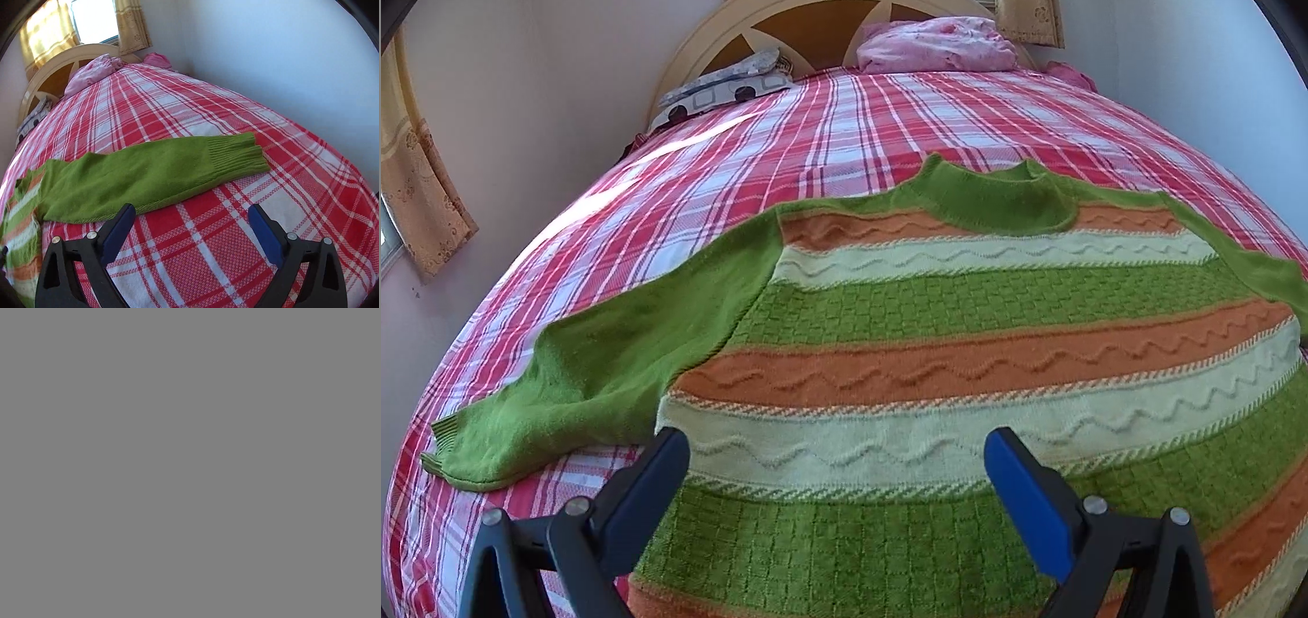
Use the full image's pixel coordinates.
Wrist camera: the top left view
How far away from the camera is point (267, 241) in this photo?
0.071 metres

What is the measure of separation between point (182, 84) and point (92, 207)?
0.413 metres

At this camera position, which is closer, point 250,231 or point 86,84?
point 250,231

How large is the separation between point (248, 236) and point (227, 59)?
58.12 inches

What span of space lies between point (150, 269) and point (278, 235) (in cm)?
10.8

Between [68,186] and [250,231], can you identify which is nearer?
[250,231]

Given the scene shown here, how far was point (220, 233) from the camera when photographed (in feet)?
0.387

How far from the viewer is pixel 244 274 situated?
0.088 meters

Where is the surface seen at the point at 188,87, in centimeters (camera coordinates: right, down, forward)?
(-0.6, -22.1, 38.9)

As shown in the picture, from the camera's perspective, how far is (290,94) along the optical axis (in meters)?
0.765

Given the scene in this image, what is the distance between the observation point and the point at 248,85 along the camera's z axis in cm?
108.9

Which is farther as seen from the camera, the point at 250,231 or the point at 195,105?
the point at 195,105

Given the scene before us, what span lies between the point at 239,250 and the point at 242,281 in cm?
3.0

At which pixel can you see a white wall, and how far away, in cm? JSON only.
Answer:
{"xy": [284, 59], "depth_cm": 63.1}

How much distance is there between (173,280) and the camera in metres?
0.093

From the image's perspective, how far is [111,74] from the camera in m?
0.897

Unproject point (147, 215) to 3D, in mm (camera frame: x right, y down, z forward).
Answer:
(-45, 55, 139)

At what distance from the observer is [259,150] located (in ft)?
0.553

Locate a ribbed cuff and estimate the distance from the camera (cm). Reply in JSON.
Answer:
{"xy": [237, 154], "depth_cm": 17.1}
